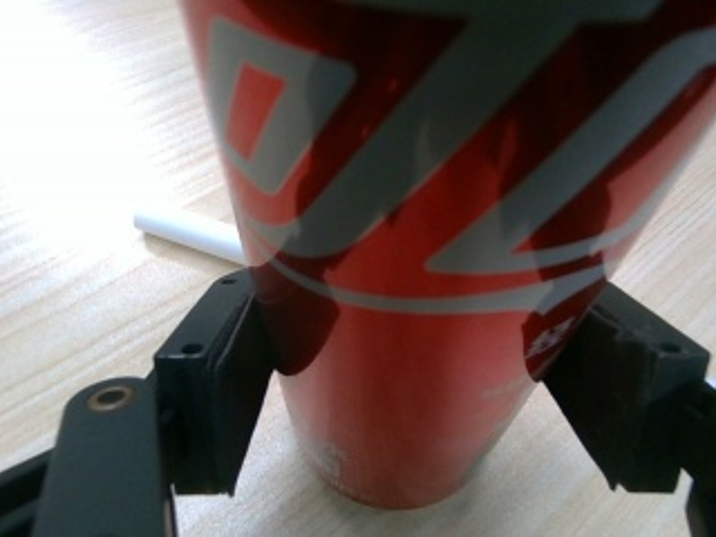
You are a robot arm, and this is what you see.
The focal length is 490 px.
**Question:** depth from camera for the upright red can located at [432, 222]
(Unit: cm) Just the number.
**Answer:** 4.4

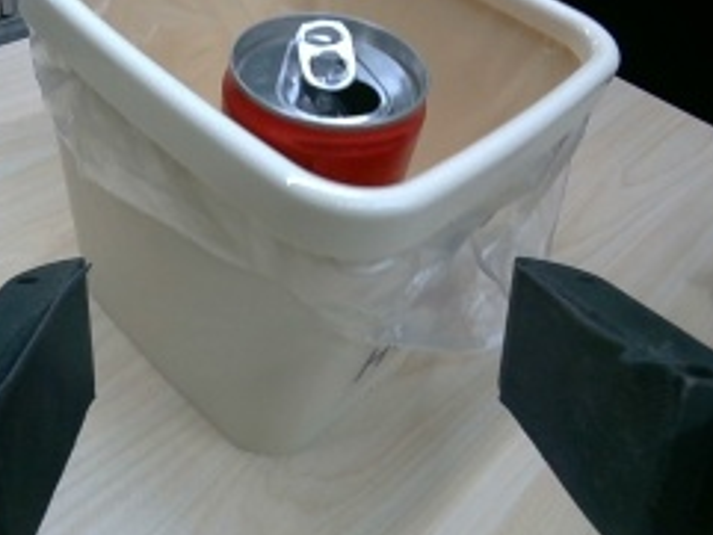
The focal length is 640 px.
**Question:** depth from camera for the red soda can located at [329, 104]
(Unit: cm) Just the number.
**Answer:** 16.5

